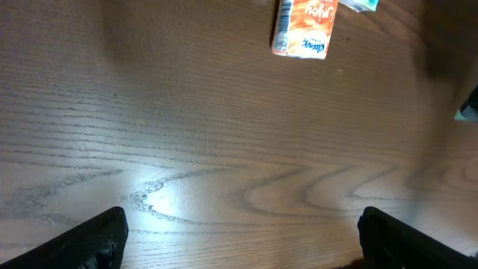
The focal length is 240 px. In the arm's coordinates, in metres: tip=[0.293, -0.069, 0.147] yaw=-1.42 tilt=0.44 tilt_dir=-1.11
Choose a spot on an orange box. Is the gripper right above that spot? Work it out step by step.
Orange box: at (306, 16)
Where the gripper would land: (171, 120)
Error right in the image: about 0.122 m
Error up in the image: about 0.096 m
Image right, in the arm's axes = (cos(yaw), sin(yaw)) = (cos(-1.42), sin(-1.42)) = (0.150, -0.989)
Image up, in the arm's axes = (-sin(yaw), cos(yaw)) = (0.989, 0.150)
Move = error right * image right + error up * image up = 0.122 * (0.150, -0.989) + 0.096 * (0.989, 0.150) = (0.113, -0.106) m
Goal = tip + move = (0.293, -0.069) + (0.113, -0.106) = (0.406, -0.175) m
Distance to move = sqrt(0.113^2 + (-0.106)^2) = 0.155 m
Lined up (within 0.02 m)? 0.155 >= 0.02, so no
